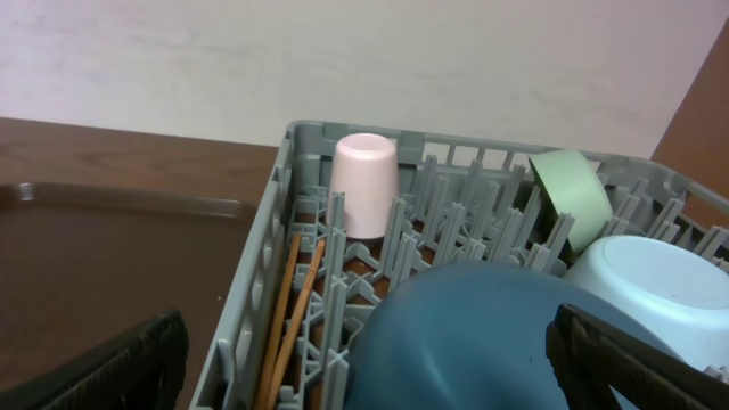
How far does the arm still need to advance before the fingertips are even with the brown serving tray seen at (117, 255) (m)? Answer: 0.22
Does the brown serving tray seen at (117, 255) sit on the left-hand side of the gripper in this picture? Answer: Yes.
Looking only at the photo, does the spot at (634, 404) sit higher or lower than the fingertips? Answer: Lower.
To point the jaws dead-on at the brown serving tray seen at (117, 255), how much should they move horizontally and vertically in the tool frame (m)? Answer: 0.23 left; 0.12 down
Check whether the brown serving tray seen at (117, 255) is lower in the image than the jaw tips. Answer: No.
